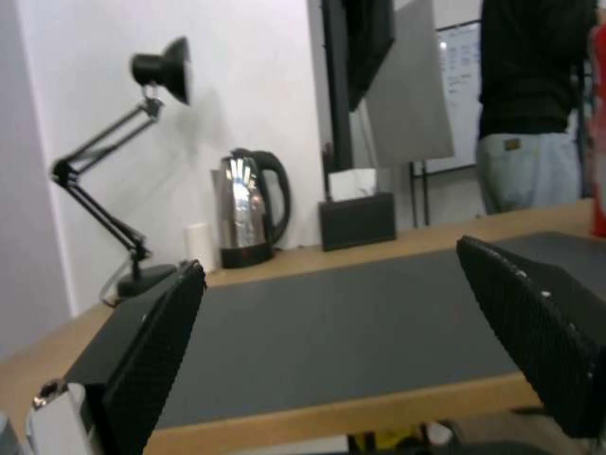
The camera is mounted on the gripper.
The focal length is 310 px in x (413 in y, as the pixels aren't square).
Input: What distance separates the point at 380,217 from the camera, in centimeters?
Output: 80.5 cm
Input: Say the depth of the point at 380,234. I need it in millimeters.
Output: 811 mm
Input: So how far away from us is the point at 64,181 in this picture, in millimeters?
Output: 690 mm
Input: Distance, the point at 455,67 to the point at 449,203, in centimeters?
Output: 89.2 cm
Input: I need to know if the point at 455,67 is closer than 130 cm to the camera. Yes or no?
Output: no
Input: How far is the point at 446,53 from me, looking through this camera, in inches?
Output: 103.2 in
